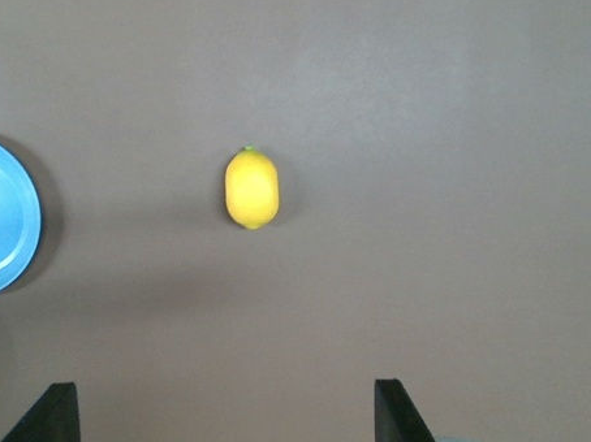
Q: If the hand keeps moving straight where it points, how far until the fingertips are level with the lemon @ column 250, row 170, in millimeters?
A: 386 mm
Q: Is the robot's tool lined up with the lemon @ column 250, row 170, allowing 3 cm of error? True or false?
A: false
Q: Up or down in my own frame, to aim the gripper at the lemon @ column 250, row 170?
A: up
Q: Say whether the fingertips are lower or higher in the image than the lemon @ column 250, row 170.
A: lower
